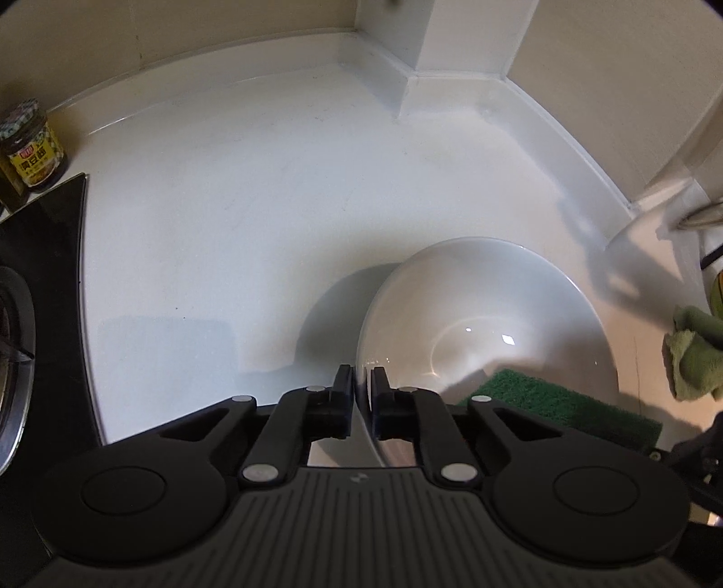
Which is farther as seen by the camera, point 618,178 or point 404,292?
point 618,178

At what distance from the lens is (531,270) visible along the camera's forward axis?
176 mm

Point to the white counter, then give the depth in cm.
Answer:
(225, 203), 26.1 cm

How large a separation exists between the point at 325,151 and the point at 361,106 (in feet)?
0.320

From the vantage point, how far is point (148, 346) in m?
0.199

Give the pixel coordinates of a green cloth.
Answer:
[691, 357]

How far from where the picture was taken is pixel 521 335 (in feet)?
0.648

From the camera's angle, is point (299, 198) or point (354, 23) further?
point (354, 23)

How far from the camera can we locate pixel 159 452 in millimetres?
61

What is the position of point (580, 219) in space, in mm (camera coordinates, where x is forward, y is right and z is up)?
(324, 251, 88)

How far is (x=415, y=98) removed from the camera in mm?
335

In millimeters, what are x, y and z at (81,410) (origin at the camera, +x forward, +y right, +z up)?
(163, -194, -79)

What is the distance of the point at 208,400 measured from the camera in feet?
0.628

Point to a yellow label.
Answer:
(32, 149)

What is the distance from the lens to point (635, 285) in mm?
297

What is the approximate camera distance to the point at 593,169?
0.288 m

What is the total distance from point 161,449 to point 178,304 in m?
0.178

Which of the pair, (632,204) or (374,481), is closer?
(374,481)

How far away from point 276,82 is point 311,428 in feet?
1.367

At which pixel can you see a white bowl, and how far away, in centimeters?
[488, 316], 20.1 centimeters

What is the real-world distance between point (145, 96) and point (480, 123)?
0.426 meters
